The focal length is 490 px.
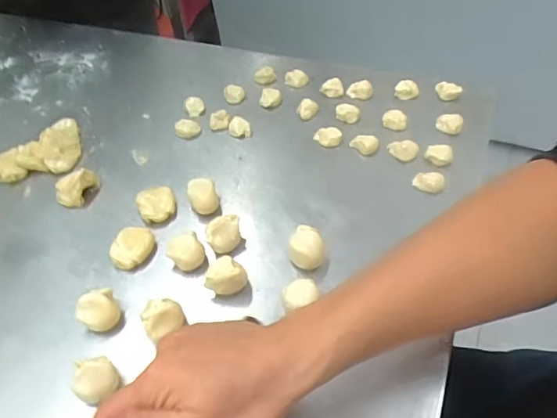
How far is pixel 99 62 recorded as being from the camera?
71.7 cm

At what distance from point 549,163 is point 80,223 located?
0.44 metres

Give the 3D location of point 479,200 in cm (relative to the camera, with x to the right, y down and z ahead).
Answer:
(13.6, -0.6, 33.5)

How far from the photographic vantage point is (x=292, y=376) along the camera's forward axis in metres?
0.30

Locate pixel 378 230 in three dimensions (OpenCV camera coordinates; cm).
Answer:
(10.0, 2.2, 49.7)

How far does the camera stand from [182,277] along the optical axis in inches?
19.00

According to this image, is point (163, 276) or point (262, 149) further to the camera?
point (262, 149)

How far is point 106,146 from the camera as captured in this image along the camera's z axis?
603 mm

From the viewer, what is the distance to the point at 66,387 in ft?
1.34

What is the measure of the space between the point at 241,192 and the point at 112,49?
369 millimetres

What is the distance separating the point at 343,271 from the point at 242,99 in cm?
28.2

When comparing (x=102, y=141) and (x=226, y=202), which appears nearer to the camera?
(x=226, y=202)

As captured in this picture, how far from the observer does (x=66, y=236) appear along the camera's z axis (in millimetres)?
517

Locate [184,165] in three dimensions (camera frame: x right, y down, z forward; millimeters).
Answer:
(-108, -50, 568)

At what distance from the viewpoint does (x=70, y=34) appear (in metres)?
0.77

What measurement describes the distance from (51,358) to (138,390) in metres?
0.18

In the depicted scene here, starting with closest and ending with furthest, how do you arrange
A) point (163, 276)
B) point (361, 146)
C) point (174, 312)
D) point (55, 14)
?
1. point (174, 312)
2. point (163, 276)
3. point (361, 146)
4. point (55, 14)

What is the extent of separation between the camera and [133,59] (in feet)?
2.33

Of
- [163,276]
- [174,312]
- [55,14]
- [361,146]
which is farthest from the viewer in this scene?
[55,14]

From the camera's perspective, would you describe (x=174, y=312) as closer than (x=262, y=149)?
Yes

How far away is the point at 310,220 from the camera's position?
50.0 cm

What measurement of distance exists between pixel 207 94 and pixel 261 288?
310mm

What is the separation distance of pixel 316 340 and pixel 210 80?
1.481 ft
